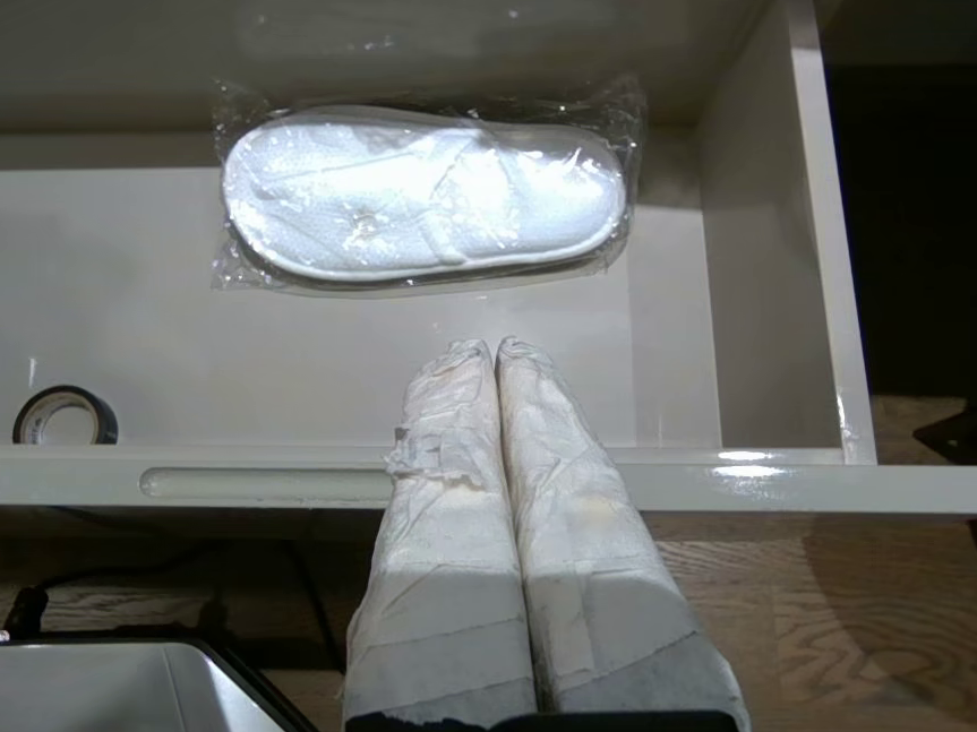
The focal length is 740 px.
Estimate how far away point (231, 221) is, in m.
0.505
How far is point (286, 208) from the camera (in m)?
0.501
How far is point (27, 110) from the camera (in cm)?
52.5
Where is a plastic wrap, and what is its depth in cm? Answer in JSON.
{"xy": [399, 192], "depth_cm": 49.8}
